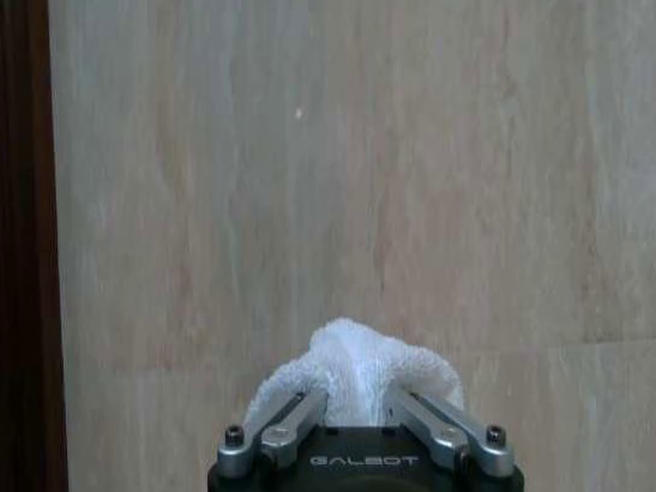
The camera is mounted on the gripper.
Along the viewing direction, how far away is the surface at (401,16) in cm?

~36.5 centimeters

Along the viewing direction, how far away is the surface at (282,294) in cm?

~36.4 centimeters

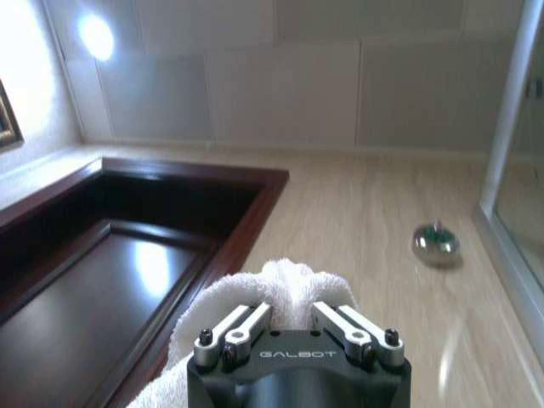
Along the viewing direction, how far away is the surface at (279,205) in cm?

~82.9 centimeters

Along the viewing direction, how far away is the surface at (136,83) in cm?

~133.2 centimeters

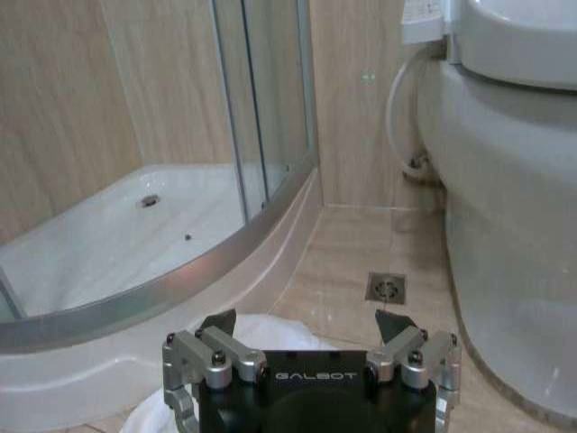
Along the viewing direction, how far away is the surface at (508,334) in cm?

~50.6 centimeters

Along the viewing direction, how far away is the towel at (270,333) in cm?

~55.3 centimeters

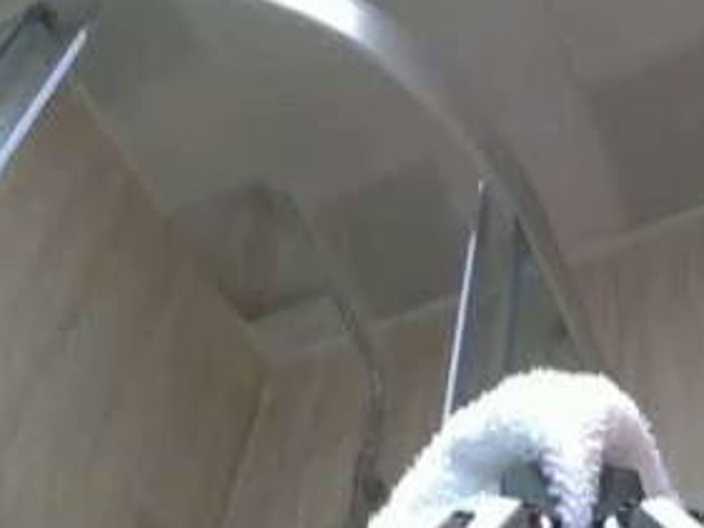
Along the viewing direction, how far away is the surface at (311,171) in cm?

~166.4 centimeters

Along the viewing direction, how far away is the surface at (675,223) in cm?

~151.7 centimeters

